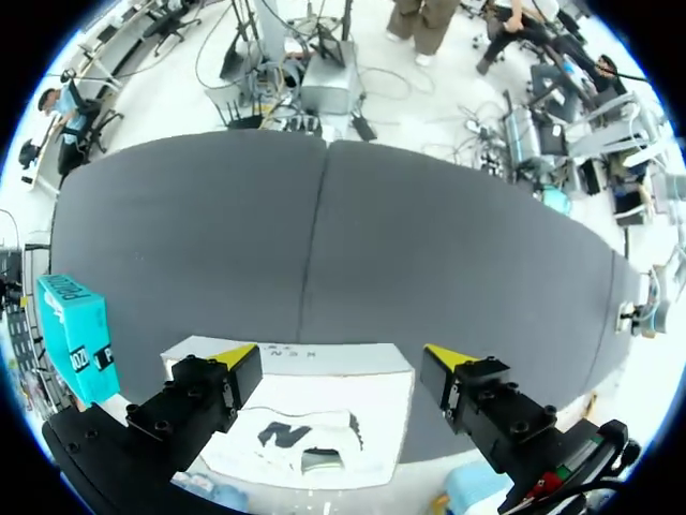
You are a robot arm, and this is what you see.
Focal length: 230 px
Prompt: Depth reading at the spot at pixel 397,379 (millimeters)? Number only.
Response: 268

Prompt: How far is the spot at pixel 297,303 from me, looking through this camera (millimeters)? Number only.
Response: 356

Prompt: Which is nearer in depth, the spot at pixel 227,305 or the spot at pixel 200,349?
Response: spot at pixel 200,349

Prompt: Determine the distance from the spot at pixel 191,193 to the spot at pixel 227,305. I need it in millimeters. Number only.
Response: 222

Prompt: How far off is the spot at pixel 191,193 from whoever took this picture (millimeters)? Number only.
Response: 343

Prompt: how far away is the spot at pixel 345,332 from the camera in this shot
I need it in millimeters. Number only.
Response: 360

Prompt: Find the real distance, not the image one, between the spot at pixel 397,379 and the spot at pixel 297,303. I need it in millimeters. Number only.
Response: 192

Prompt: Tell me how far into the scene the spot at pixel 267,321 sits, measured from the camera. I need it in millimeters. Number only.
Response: 353

